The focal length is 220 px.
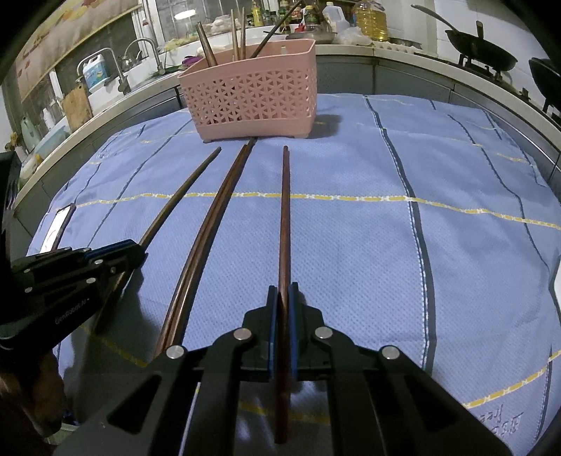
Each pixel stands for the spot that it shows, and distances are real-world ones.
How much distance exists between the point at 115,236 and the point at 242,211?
0.144m

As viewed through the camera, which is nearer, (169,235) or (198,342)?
(198,342)

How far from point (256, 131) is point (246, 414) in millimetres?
272

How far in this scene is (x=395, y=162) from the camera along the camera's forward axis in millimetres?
185

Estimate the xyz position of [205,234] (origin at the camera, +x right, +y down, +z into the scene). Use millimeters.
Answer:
(-61, -4, 161)

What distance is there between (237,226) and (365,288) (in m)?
0.103

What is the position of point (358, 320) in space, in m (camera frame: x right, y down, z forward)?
(0.043, 0.045, 0.111)

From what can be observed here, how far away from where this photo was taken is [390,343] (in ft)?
0.325

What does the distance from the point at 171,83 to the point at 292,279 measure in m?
0.719

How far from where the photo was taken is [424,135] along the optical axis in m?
0.219

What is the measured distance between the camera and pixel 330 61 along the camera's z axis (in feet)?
1.850

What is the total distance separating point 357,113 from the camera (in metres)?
0.276

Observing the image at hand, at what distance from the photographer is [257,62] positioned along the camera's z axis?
0.163m

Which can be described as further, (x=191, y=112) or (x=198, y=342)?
(x=191, y=112)

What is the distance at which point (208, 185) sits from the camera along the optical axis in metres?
0.201

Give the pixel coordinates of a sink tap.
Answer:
(158, 61)

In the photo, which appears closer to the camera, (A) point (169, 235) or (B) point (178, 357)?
(B) point (178, 357)

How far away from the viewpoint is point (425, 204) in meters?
0.149
